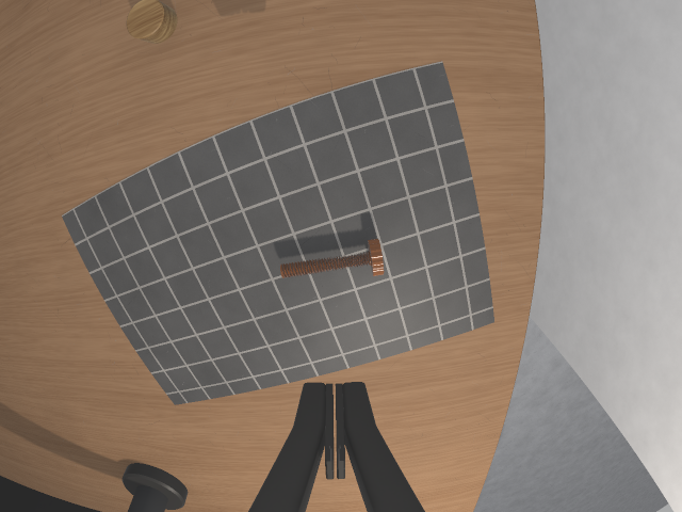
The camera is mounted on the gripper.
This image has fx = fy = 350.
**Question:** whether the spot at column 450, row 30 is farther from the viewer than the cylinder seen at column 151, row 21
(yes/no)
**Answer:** yes

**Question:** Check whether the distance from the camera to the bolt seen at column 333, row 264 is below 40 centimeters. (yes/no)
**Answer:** yes

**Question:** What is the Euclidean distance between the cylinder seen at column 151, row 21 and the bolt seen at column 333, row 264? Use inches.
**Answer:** 7.6 inches

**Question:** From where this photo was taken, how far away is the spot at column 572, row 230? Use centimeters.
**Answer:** 65.8 centimeters

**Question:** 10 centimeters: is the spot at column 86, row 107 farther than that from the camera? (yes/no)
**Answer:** yes

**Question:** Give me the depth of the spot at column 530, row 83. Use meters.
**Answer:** 0.200 meters

